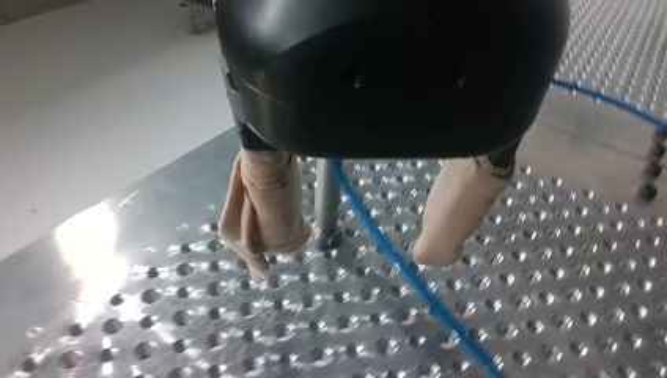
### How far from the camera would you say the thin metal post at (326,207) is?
The depth is 237 mm.

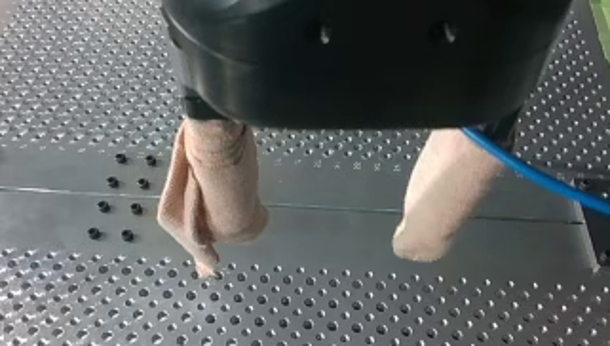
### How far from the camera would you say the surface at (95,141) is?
The depth is 596 mm.

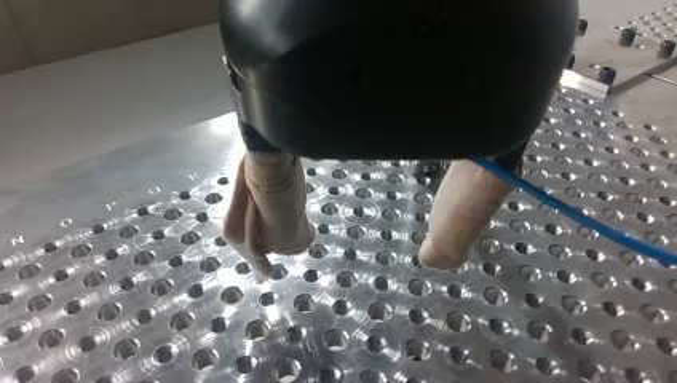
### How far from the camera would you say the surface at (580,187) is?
The depth is 237 mm.

